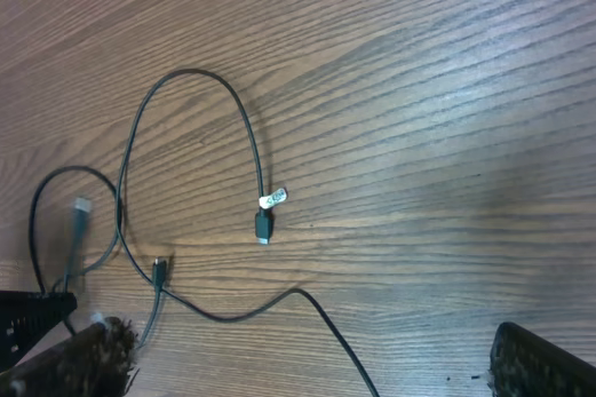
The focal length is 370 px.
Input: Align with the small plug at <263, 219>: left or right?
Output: left
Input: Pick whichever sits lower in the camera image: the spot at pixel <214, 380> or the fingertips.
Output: the spot at pixel <214, 380>
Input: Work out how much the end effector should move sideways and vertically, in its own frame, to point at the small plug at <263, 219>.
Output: left: 44 mm; down: 63 mm
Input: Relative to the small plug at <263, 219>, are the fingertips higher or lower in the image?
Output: lower
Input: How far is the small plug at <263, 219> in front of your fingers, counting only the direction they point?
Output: ~193 mm
